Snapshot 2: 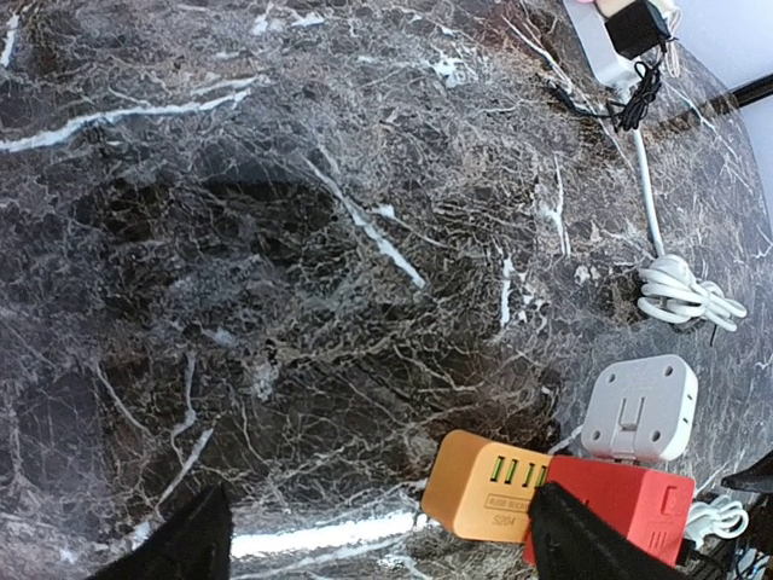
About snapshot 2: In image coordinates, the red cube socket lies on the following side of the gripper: right.
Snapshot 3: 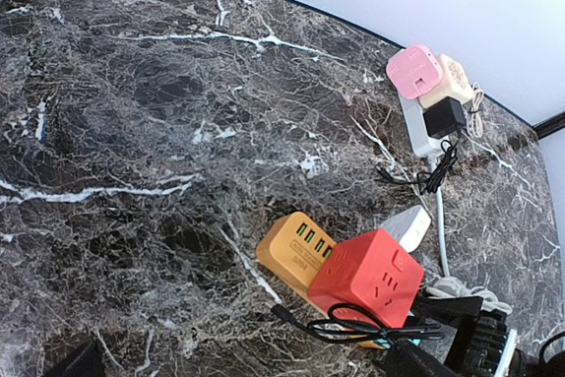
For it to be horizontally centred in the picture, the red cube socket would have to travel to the left.
